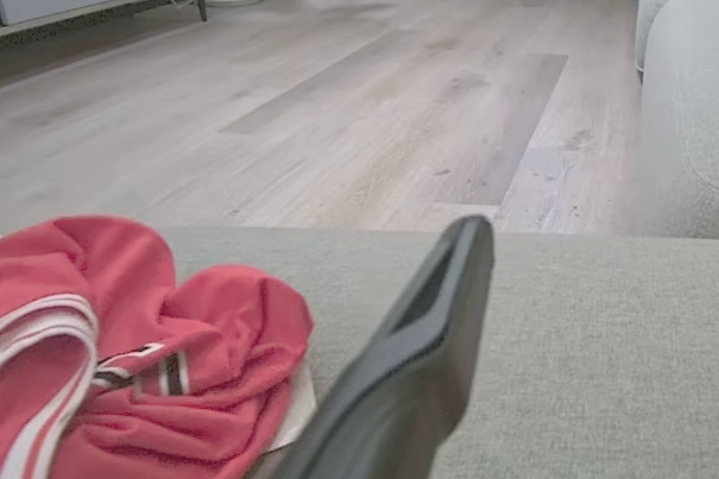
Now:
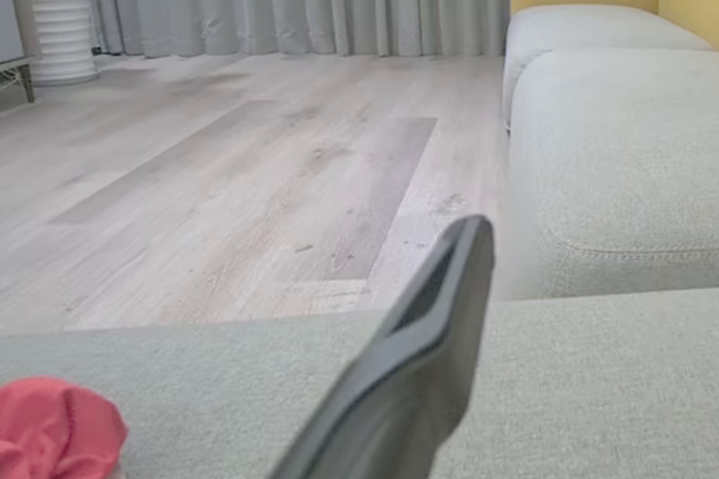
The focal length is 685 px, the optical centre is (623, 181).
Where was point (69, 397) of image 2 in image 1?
[264, 286]
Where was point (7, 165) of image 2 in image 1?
[184, 77]
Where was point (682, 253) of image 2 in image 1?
out of view
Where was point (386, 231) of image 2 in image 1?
[517, 162]
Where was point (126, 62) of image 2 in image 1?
out of view
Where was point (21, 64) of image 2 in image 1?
out of view
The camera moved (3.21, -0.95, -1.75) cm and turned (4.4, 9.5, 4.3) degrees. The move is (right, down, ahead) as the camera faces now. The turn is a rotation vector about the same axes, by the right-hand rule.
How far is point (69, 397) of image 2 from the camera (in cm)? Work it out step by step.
Match in image 1: (264, 286)
Lens distortion: too large to triangulate
Estimated depth ≈ 24.7 cm
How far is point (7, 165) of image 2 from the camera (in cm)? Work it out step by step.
Match in image 1: (184, 77)
Lens distortion: too large to triangulate
Estimated depth ≈ 174.8 cm
